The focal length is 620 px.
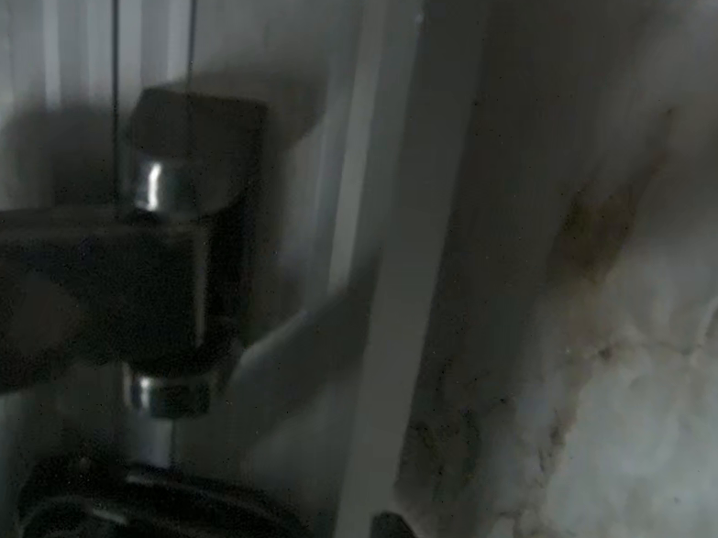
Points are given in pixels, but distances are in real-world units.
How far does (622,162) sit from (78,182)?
130 millimetres

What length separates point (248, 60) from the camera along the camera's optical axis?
0.08 meters

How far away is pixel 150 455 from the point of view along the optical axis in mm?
103

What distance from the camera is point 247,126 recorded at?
3.00 inches

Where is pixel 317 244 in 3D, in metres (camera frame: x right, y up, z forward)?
(-0.006, 0.004, 0.089)

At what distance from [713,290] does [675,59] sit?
4.7 centimetres

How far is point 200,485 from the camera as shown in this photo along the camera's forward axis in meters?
0.10

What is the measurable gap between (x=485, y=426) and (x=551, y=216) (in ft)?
0.24

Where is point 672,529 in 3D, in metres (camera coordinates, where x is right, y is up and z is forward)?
(0.066, -0.052, 0.157)

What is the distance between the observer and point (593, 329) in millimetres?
174

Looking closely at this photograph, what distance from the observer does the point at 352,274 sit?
3.60 inches

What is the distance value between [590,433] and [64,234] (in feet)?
0.49

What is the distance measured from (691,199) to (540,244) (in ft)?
0.16

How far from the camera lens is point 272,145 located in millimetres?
81

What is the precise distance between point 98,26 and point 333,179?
0.118ft

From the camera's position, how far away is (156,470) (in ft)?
0.34

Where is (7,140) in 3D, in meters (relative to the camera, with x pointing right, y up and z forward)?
(-0.048, 0.016, 0.075)

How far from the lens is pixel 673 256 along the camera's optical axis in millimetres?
150
